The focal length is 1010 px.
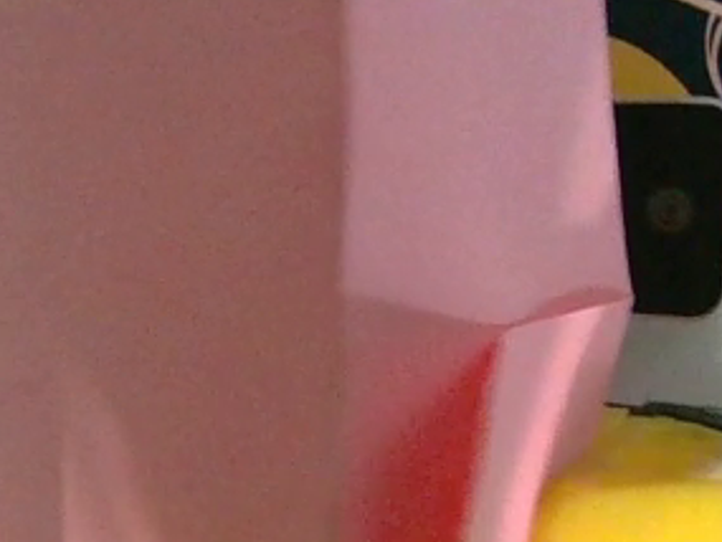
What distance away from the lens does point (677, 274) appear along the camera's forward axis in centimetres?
19.3

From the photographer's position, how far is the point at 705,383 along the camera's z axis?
0.648 feet

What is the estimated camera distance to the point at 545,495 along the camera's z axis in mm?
120

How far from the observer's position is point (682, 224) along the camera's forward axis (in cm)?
19.3

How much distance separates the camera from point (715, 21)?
2.353 feet

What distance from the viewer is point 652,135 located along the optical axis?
0.193 m

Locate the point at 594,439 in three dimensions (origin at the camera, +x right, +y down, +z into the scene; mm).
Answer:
(33, 24, 140)

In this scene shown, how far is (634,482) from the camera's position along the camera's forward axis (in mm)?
123

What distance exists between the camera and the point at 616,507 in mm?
120

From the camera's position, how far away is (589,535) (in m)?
0.118

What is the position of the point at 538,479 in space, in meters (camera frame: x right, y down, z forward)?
(0.021, 0.025, 0.120)
